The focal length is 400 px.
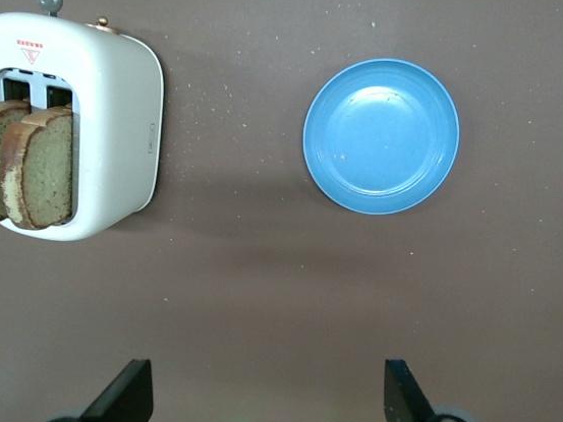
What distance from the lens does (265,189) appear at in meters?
0.56

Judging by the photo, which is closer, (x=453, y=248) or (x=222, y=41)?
(x=222, y=41)

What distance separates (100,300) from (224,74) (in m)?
0.40

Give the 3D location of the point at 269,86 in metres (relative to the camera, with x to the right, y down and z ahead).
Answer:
(-0.015, -0.162, 0.517)

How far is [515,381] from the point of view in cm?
61.4

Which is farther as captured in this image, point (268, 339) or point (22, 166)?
point (268, 339)

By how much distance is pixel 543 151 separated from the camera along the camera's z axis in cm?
51.4

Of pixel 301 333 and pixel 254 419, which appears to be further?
pixel 254 419

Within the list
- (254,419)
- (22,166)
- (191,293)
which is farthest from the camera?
(254,419)

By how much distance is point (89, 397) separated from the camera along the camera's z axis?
2.231 feet

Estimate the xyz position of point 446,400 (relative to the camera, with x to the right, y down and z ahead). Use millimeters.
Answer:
(273, 313, 632)

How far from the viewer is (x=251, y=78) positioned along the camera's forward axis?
51.6 cm

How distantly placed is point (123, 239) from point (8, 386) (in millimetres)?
364

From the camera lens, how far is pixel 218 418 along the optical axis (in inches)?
26.52

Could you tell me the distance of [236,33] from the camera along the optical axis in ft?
1.65

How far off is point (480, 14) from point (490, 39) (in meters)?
0.03

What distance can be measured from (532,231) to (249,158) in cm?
41.3

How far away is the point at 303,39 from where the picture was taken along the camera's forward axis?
1.636 feet

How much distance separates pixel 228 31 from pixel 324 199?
0.25 meters

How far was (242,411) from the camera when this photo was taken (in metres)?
0.67

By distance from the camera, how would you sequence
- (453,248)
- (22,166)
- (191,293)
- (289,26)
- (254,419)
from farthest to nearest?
(254,419), (191,293), (453,248), (289,26), (22,166)

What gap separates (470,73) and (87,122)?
45.1 centimetres

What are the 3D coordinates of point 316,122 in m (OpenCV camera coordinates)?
(0.045, -0.114, 0.512)
